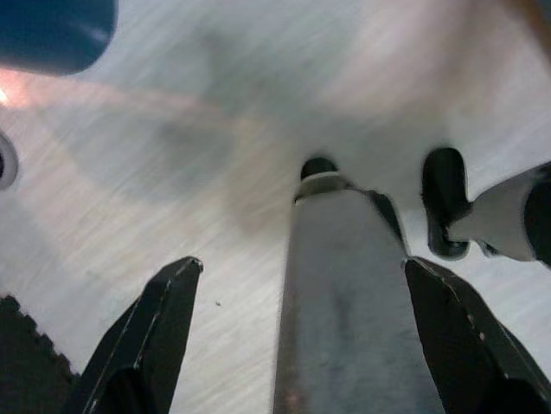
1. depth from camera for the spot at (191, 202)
62.5 cm.
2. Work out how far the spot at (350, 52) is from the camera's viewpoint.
54.4 cm.
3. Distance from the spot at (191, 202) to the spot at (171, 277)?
54.9 cm.
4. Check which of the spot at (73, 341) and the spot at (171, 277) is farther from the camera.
The spot at (73, 341).
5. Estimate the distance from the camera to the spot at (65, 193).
62.7 cm.
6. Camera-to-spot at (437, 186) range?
53.6 cm.
